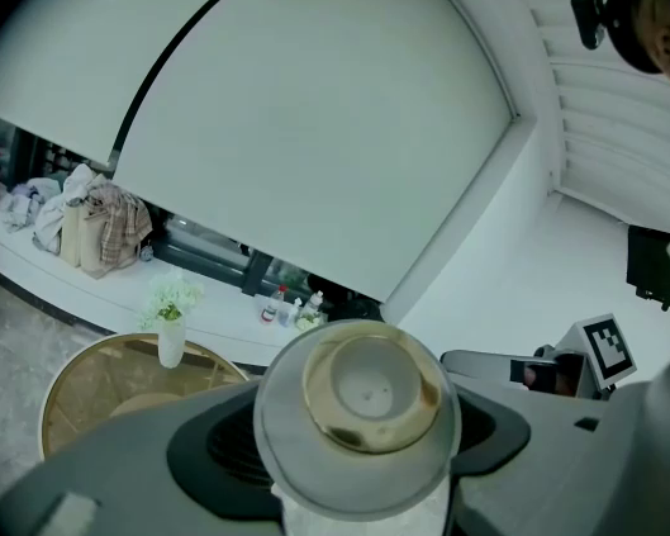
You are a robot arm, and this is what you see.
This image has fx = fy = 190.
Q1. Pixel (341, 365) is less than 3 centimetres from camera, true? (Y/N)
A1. N

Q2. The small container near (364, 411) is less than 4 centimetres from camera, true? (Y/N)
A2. N

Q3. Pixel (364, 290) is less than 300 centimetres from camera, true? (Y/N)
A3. Y

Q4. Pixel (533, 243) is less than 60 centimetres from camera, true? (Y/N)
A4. N

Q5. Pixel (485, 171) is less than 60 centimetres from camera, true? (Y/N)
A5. N

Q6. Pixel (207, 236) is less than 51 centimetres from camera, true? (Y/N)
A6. N

